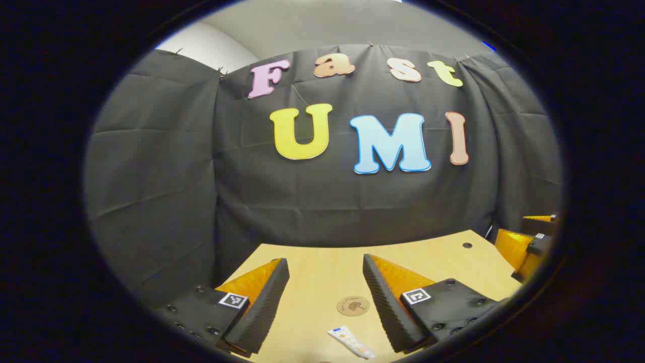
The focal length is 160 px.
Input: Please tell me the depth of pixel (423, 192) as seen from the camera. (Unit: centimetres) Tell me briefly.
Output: Relative to the camera, pixel (423, 192) sits at a depth of 82.0cm.
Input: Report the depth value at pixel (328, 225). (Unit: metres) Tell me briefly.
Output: In this image, the depth of pixel (328, 225) is roughly 0.921m.
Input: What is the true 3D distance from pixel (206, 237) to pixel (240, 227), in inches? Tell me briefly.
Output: Pixel (206, 237) and pixel (240, 227) are 10.7in apart.
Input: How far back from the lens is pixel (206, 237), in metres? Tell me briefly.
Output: Measured from the camera, pixel (206, 237) is 0.792m away.
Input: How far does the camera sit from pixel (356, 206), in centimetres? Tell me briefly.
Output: The depth of pixel (356, 206) is 90.0cm.
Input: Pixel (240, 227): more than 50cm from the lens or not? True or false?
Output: true
